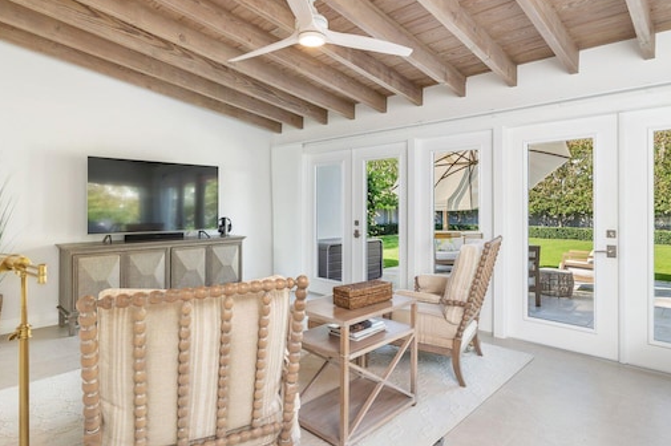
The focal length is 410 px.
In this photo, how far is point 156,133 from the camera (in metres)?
5.16

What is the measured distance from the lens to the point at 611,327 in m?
3.36

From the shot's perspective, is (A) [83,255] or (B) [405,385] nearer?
(B) [405,385]

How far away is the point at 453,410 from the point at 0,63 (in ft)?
16.7

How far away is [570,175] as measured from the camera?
355cm

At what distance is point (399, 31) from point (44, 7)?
2.80 meters

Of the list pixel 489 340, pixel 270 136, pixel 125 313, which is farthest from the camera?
pixel 270 136

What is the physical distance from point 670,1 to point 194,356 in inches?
140

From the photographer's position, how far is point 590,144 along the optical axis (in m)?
3.43

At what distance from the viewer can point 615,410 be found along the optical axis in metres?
2.58

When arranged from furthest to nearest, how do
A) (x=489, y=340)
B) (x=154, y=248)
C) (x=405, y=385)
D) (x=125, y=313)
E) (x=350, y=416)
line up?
1. (x=154, y=248)
2. (x=489, y=340)
3. (x=405, y=385)
4. (x=350, y=416)
5. (x=125, y=313)

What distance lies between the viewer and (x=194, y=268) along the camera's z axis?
4.94m

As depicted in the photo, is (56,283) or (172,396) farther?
(56,283)

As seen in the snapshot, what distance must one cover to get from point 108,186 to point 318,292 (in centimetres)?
293

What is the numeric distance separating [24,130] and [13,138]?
0.12m

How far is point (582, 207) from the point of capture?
3512 millimetres

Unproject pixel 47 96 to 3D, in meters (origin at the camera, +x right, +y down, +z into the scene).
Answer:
(-3.02, -1.34, 4.39)

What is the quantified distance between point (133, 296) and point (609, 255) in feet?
11.6

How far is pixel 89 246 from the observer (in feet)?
14.0

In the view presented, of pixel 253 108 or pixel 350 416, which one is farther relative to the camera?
pixel 253 108

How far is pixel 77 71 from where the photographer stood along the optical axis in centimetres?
455

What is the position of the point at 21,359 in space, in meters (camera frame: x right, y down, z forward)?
(-1.03, 0.44, 1.43)

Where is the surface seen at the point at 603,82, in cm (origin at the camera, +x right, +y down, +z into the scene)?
(222, -116, 325)
